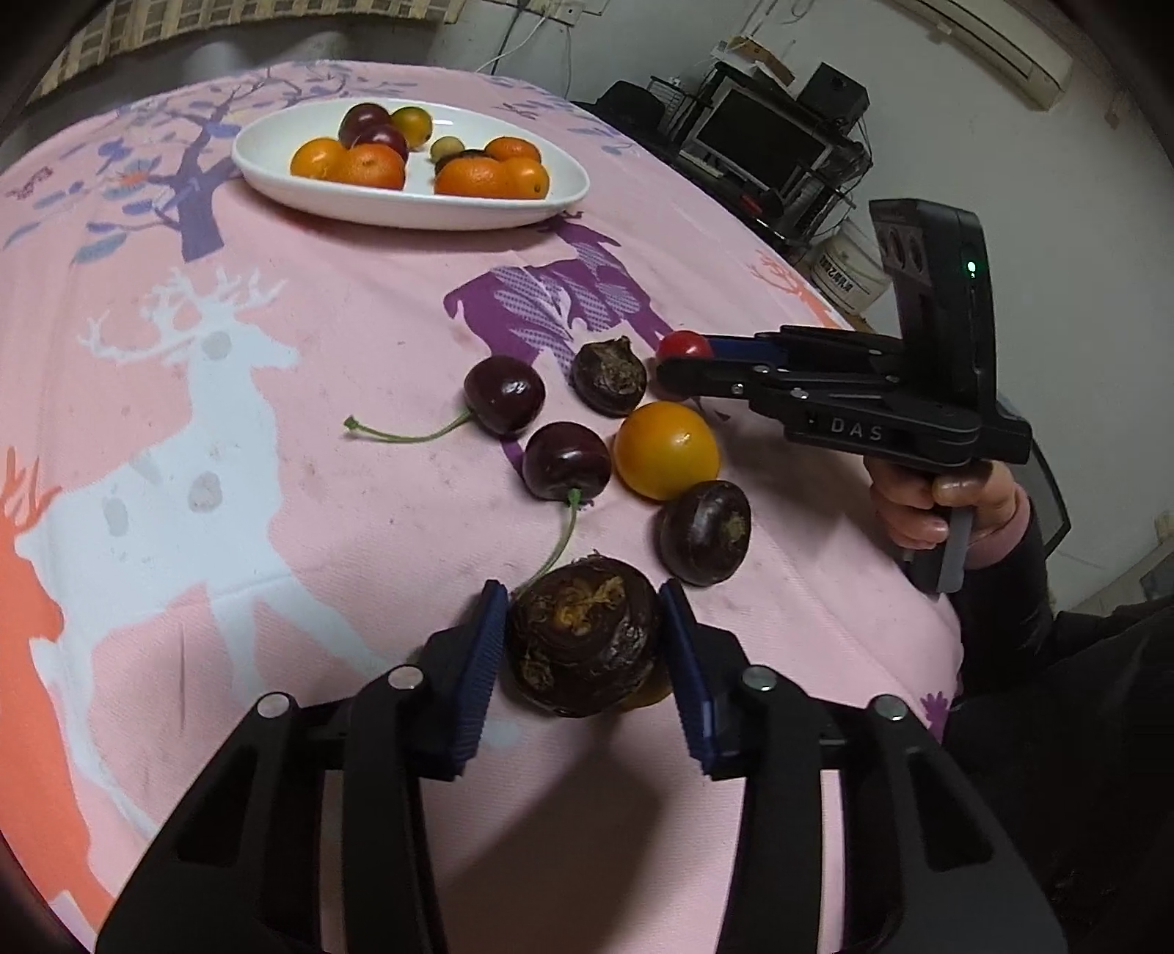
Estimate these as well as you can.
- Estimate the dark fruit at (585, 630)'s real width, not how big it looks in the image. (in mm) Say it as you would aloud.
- forty-one millimetres
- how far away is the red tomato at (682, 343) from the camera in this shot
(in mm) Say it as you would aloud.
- two hundred seven millimetres
